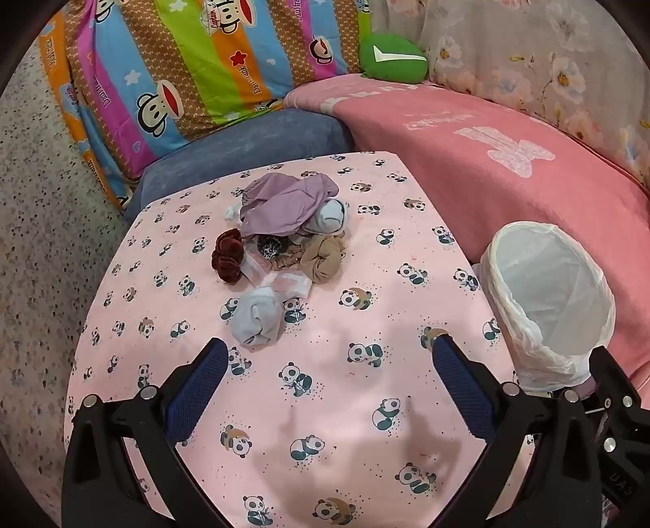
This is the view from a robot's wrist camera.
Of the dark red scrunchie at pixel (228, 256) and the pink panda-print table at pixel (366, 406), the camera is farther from the dark red scrunchie.
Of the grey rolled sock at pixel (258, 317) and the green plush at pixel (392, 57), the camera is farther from the green plush.
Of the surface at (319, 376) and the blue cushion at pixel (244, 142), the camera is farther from the blue cushion at pixel (244, 142).
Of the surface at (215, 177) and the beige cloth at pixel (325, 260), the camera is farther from the surface at (215, 177).
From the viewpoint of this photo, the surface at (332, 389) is 21.9 centimeters away.
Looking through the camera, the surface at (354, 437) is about 18.6 centimeters away.
